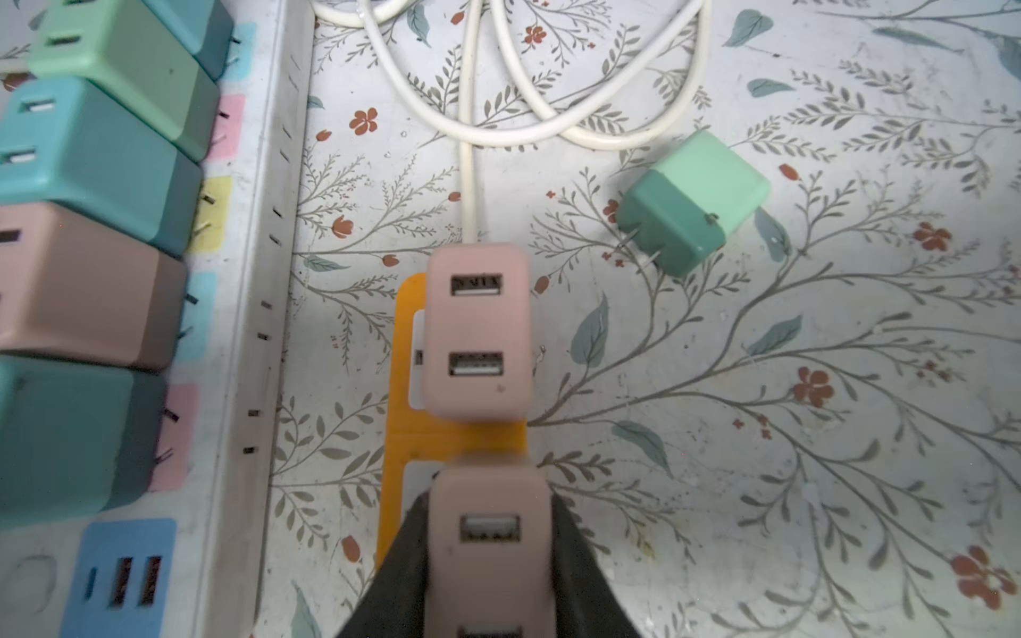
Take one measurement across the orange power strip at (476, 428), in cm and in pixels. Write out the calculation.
Real span: about 4.5 cm
Opposite edges: (386, 421), (526, 432)
Span in the image = sqrt((526 - 386)^2 + (432 - 421)^2) = 140 px
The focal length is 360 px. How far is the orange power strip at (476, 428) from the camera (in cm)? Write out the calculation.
Distance from the camera = focal length * real span / span in the image = 360 * 4.5 / 140 = 11.6 cm
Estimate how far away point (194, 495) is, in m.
0.123
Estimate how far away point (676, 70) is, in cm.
19.6
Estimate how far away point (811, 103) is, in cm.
18.4
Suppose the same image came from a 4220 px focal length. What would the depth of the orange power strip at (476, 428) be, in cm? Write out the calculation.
Distance from the camera = focal length * real span / span in the image = 4220 * 4.5 / 140 = 135.6 cm
